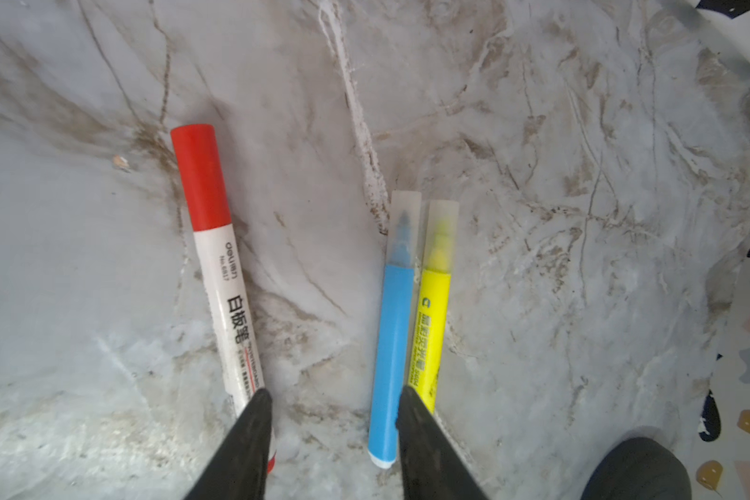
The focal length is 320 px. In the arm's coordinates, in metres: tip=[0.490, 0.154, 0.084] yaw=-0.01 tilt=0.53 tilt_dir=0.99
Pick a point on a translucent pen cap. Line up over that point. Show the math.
Translucent pen cap: pixel (406, 199)
Where the gripper would land: (298, 332)
Gap right in the picture ≈ 0.051 m
Gap up in the picture ≈ 0.062 m
Picture right, in the arm's axes = (cos(yaw), sin(yaw)) = (cos(-0.01), sin(-0.01)) = (1.000, -0.010)
Picture up, in the arm's axes = (-sin(yaw), cos(yaw)) = (0.010, 1.000)
Move = gap right × picture right + gap up × picture up = 0.051 × (1.000, -0.010) + 0.062 × (0.010, 1.000) = (0.052, 0.061) m
Target = tip + move = (0.490, 0.154) + (0.052, 0.061) = (0.542, 0.215) m
Length of the move = √(0.052² + 0.061²) = 0.080 m
Lined up before the move (within 0.02 m)? 0.080 ≥ 0.02, so no
